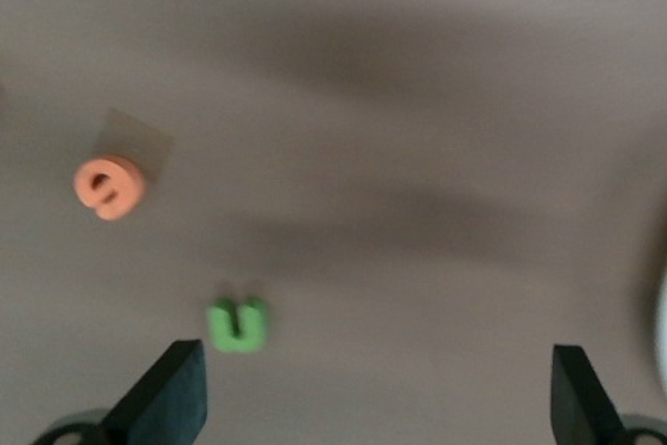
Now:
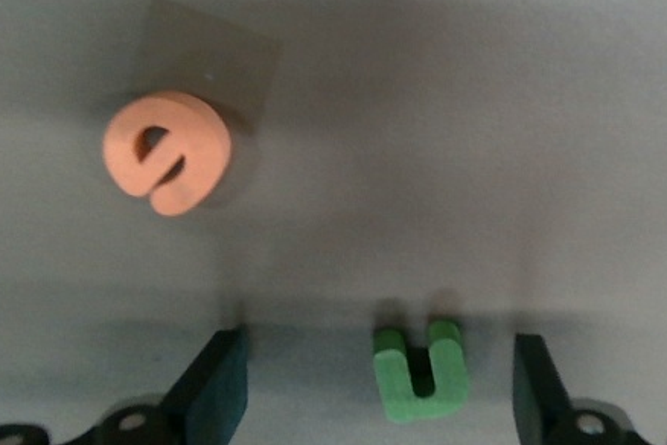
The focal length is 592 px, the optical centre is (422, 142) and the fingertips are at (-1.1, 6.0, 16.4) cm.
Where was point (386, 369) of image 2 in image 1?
[217, 319]
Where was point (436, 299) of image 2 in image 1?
[252, 284]
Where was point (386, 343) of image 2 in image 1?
[218, 305]
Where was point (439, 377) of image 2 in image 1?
[248, 329]
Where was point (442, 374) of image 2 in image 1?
[250, 328]
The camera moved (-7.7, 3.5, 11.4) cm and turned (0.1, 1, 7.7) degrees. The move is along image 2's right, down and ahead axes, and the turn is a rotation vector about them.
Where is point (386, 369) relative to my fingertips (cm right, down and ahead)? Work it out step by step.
Same point in image 1: (217, 319)
Lens distortion: small
Corrected for the turn = (217, 319) rotated by (-0.1, -1, -7.7) degrees = (231, 348)
Disparity in x = 231 - 386 = -155 px
Pixels from centre = 231 - 422 = -191 px
Depth = (focal length * move right - pixels from centre * move ahead) / disparity = (592 * (-7.7) - (-191) * 11.4) / (-155) = (-4558.4 - (-2177.4)) / (-155) = -2381 / (-155) = 15.4 cm
Right of the camera = (x - centre x) * depth / focal length = (386 - 422) * 15.4 / 592 = -0.9 cm
Down from the camera = (y - centre y) * depth / focal length = (369 - 142) * 15.4 / 592 = 5.9 cm
Offset = (right, down, depth) - fingertips = (-0.9, 5.9, 15.4) - (-1.1, 6.0, 16.4) = (0.2, -0.1, -1.0) cm
Would closing now pinch that exact spot? yes
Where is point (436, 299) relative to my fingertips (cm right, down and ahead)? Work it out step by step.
Same point in image 1: (252, 284)
Lens distortion: small
Corrected for the turn = (252, 284) rotated by (-0.1, -1, -7.7) degrees = (262, 308)
Disparity in x = 262 - 436 = -174 px
Pixels from centre = 262 - 422 = -160 px
Depth = (focal length * move right - pixels from centre * move ahead) / disparity = (592 * (-7.7) - (-160) * 11.4) / (-174) = (-4558.4 - (-1824)) / (-174) = -2734.4 / (-174) = 15.7 cm
Right of the camera = (x - centre x) * depth / focal length = (436 - 422) * 15.7 / 592 = 0.4 cm
Down from the camera = (y - centre y) * depth / focal length = (299 - 142) * 15.7 / 592 = 4.2 cm
Offset = (right, down, depth) - fingertips = (0.4, 4.2, 15.7) - (-1.1, 6.0, 16.4) = (1.5, -1.8, -0.7) cm
Would closing now pinch that exact spot? no
